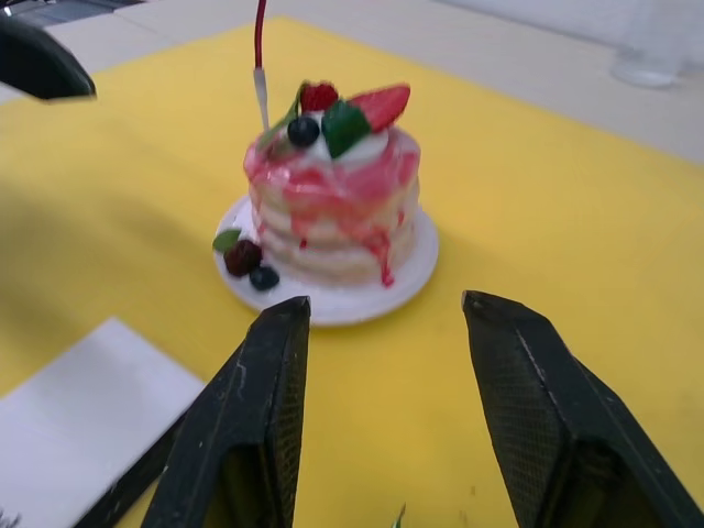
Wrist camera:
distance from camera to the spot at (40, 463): 16 centimetres.
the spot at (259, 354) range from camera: 7 centimetres.
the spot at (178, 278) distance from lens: 23 centimetres.
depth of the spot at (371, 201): 19 centimetres.
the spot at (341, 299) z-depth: 21 centimetres.
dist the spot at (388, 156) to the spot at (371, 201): 2 centimetres.
